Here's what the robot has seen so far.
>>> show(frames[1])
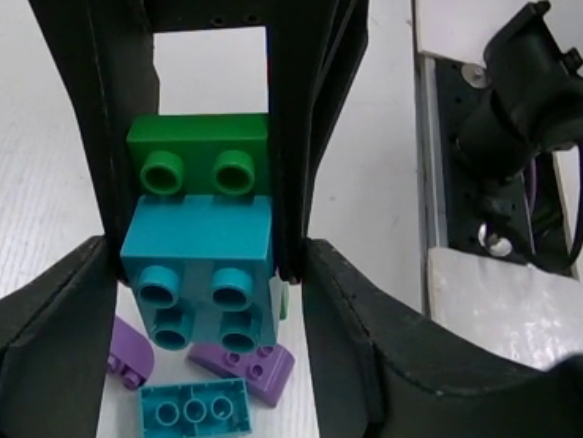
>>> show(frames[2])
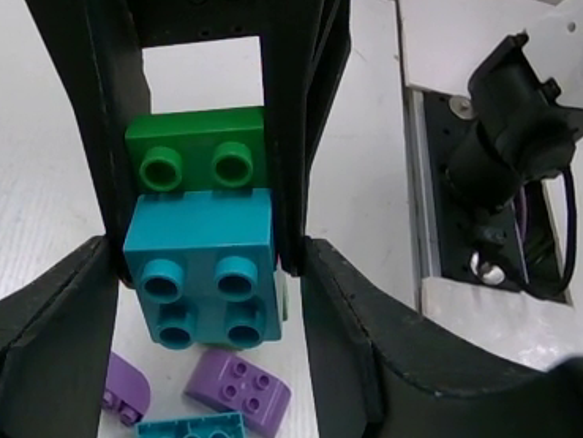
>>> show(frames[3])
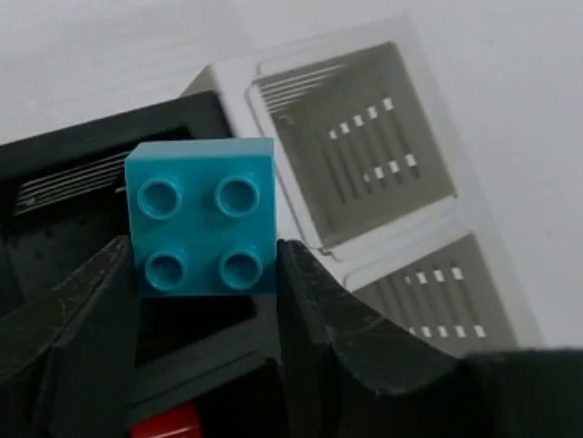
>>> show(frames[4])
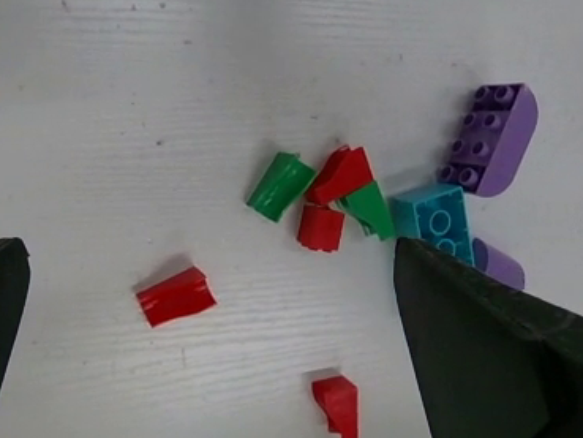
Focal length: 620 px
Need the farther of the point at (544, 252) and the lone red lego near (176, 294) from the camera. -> The point at (544, 252).
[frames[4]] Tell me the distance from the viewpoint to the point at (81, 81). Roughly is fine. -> Roughly 266 mm.
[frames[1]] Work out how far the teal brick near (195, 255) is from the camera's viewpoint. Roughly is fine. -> Roughly 127 mm.
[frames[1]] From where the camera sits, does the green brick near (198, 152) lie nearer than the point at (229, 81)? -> Yes.
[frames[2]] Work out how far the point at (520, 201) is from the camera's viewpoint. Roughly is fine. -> Roughly 558 mm.
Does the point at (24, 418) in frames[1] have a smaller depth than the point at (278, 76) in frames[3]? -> Yes.
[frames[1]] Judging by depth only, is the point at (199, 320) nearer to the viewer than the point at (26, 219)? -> Yes.
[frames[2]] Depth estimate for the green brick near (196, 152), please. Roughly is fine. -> Roughly 136 mm.
